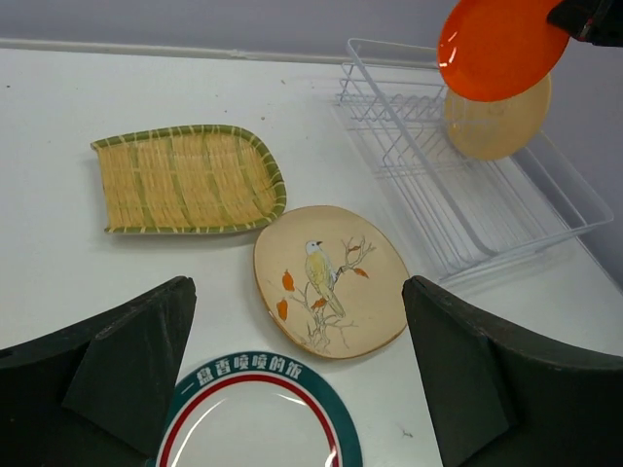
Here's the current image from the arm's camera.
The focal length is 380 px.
[request] What depth does the camera see the surface at (204, 411) at? (in cm) Answer in JSON.
[reply] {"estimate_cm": 33.8}
[request] Give the depth of the surface at (575, 171) relative to the camera. (in cm) Answer in JSON.
[reply] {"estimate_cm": 73.1}
[request] Estimate the camera's range to the surface at (543, 19). (in cm) Answer in JSON.
[reply] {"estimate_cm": 42.8}
[request] How far away from the viewer does the surface at (451, 83) sit? (in cm) Answer in JSON.
[reply] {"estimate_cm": 48.7}
[request] Depth-wise, which is further back, the surface at (204, 405) or the surface at (357, 265)? Answer in JSON.
[reply] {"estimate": "surface at (357, 265)"}
[request] So how far away from us is the surface at (0, 107) in this picture? (in cm) Answer in JSON.
[reply] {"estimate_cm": 44.4}
[request] Work out how far the surface at (204, 411) is from the surface at (451, 83). (in cm) Answer in JSON.
[reply] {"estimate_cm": 47.2}
